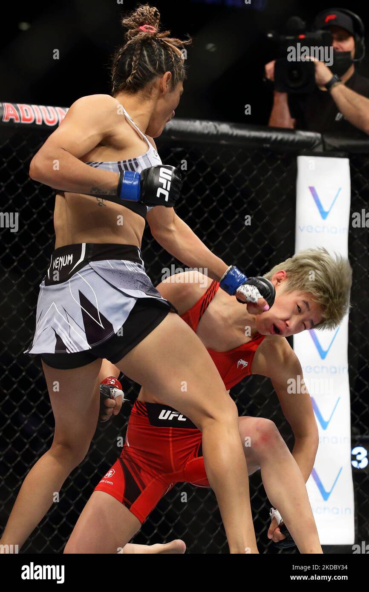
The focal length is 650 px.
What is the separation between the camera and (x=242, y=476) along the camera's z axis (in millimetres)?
1345

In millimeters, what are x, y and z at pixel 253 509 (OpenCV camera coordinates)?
(297, 921, 2807)

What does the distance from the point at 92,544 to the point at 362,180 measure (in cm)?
202

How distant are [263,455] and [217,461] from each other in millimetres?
359

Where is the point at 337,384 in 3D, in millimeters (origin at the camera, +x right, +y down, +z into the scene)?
(600, 347, 2547)

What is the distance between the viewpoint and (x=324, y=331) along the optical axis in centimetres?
256

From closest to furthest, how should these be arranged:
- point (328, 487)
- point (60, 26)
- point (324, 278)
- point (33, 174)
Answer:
point (33, 174) → point (324, 278) → point (328, 487) → point (60, 26)

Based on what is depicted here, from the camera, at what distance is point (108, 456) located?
313cm

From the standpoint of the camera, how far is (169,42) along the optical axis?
5.25 ft

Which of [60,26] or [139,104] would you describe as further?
[60,26]

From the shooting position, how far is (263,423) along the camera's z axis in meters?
1.70

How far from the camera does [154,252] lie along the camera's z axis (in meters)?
3.01

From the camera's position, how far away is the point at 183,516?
3049 mm

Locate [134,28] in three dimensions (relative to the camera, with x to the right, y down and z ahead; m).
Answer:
(-0.13, -0.68, 1.65)

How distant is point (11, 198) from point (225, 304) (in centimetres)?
114

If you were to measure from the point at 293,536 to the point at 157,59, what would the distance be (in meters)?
1.22

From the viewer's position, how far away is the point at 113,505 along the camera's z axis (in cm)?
184

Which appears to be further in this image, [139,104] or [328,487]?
[328,487]

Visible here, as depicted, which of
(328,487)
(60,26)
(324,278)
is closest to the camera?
(324,278)

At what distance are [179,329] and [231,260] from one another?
5.89 feet

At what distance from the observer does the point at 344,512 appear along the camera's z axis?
98.4 inches

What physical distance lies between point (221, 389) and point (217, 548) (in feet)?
5.74

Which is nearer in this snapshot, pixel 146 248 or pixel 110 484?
pixel 110 484
